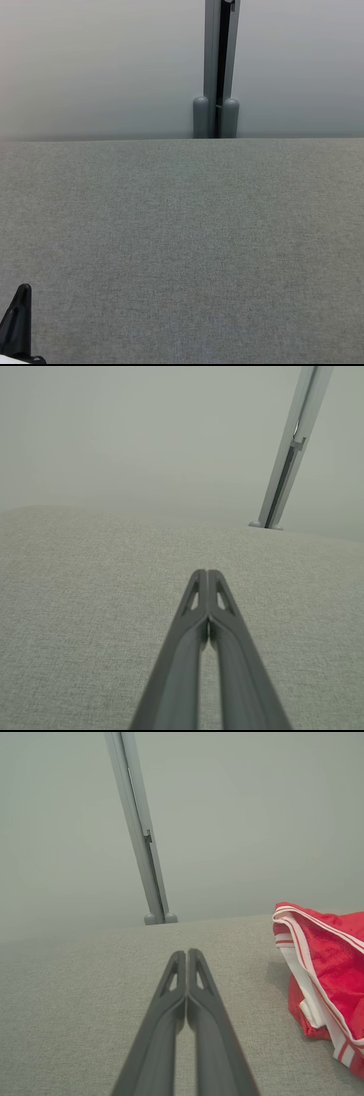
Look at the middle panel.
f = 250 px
Q: Straight-line distance, the surface at (140, 550) to the surface at (17, 651)? [inches] A rough figure will do.
A: 7 in or so.
Q: Straight-line distance, the surface at (163, 480) to the surface at (138, 474)? [inches] A rough figure will do.
A: 3 in or so.
Q: Straight-line distance, the surface at (345, 386) to the surface at (290, 418)? [inches] A rough figure will do.
A: 6 in or so.
Q: How far from the camera would you say the surface at (345, 386) is? [inches] A rough figure will do.
A: It's roughly 23 in from the lens.
Q: How far into the scene is the surface at (140, 550), counting from the camera? [inches] A rough figure will do.
A: Roughly 14 in from the viewpoint.
Q: What distance separates the surface at (163, 480) from the camera? [inches] A rough figure will do.
A: 30 in, roughly.
